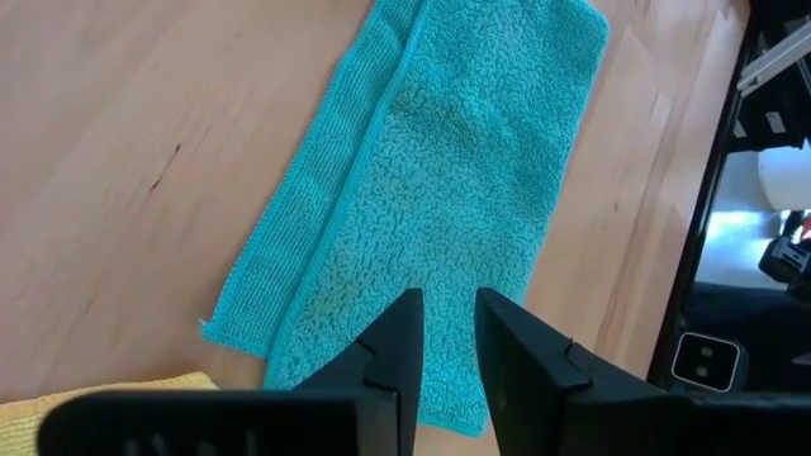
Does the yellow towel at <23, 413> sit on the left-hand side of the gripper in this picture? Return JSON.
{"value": true}
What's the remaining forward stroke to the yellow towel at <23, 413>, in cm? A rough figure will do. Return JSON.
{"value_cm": 1}
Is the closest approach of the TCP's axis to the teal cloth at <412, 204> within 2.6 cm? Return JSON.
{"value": true}
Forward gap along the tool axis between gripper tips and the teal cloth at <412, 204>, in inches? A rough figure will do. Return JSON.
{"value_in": 5}
